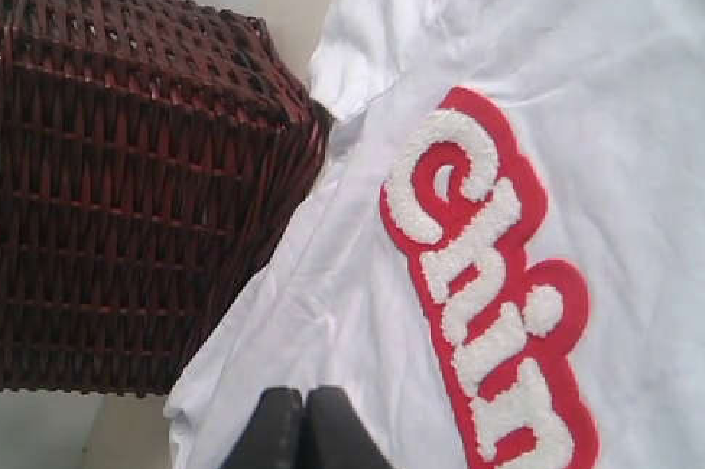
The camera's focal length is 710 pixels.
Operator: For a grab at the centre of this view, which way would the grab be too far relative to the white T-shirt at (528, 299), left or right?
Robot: left
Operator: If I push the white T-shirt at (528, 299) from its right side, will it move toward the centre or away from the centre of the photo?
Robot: toward the centre
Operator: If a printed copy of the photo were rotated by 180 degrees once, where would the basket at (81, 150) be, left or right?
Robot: right
